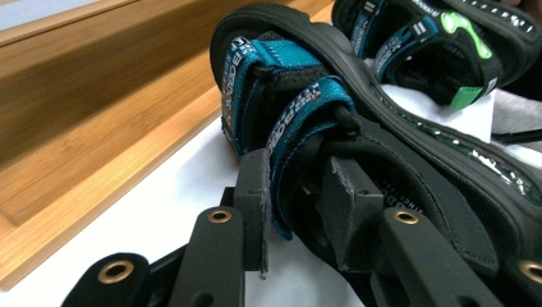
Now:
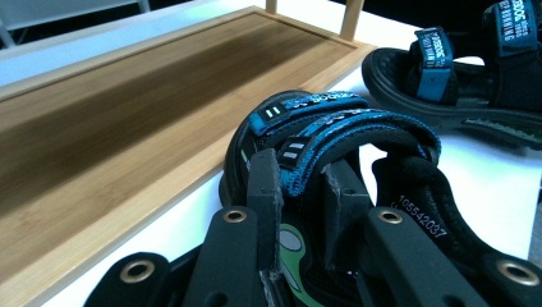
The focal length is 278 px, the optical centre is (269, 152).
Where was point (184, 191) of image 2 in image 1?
[211, 115]
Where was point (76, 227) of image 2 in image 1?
[119, 148]
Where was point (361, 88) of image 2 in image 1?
hidden
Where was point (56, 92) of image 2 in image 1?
[52, 40]
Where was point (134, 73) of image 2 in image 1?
[129, 22]
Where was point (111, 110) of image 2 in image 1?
[117, 54]
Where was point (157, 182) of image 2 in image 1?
[185, 108]
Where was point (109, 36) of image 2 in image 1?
out of view
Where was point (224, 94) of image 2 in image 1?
hidden
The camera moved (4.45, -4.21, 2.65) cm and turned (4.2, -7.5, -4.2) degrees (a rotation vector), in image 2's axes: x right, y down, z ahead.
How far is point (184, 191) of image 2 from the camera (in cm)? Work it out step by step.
Same point in image 1: (211, 115)
Lens distortion: small
With the camera's turn undone = (211, 115) rotated by (-4.2, 7.5, 4.2) degrees = (250, 133)
Disparity in x = 250 - 184 = 66 px
Pixels from centre = 250 - 269 = -19 px
Depth = (focal length * move right - pixels from centre * move ahead) / disparity = (278 * 4.45 - (-19) * 2.65) / 66 = (1237.1 - (-50.35)) / 66 = 1287.45 / 66 = 19.5 cm
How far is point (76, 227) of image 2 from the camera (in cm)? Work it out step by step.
Same point in image 1: (119, 148)
Lens distortion: small
With the camera's turn undone = (119, 148) rotated by (-4.2, 7.5, 4.2) degrees = (163, 159)
Disparity in x = 163 - 76 = 87 px
Pixels from centre = 163 - 269 = -106 px
Depth = (focal length * move right - pixels from centre * move ahead) / disparity = (278 * 4.45 - (-106) * 2.65) / 87 = (1237.1 - (-280.9)) / 87 = 1518 / 87 = 17.4 cm
